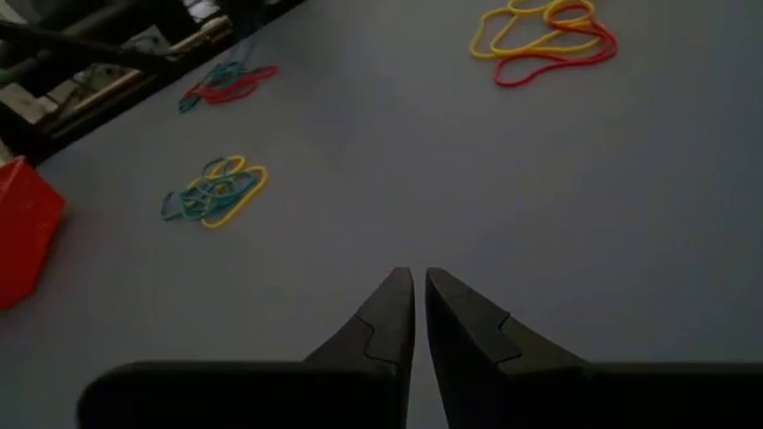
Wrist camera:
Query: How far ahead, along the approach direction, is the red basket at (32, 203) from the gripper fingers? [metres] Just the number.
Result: 0.260
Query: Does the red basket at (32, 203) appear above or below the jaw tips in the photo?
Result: above
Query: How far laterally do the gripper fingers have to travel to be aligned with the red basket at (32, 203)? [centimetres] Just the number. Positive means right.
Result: -35.5
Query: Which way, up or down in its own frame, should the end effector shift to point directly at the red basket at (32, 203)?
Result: down
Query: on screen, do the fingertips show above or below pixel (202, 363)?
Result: above
